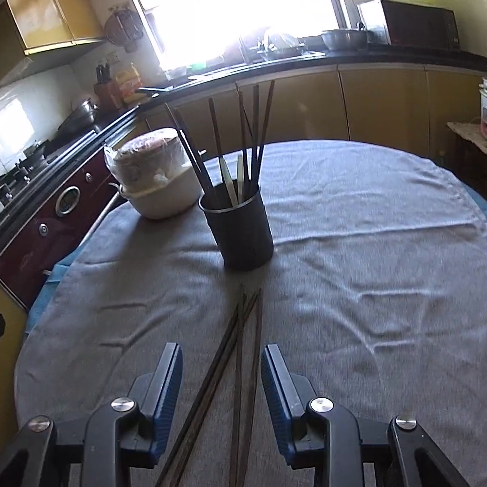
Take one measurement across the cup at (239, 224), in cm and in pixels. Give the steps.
Actual size ≈ 7.3 cm
Edges: (213, 236), (266, 214)
Size in pixels = √((266 - 213)² + (236 - 214)²) = 57 px
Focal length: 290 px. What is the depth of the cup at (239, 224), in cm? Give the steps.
Distance from the camera = focal length × actual size / size in pixels = 290 × 7.3 / 57 = 37.1 cm
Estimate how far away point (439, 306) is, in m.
0.25
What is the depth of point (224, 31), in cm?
115.4
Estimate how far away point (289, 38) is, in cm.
96.2
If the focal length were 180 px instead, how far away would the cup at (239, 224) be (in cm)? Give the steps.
Distance from the camera = focal length × actual size / size in pixels = 180 × 7.3 / 57 = 23.1 cm
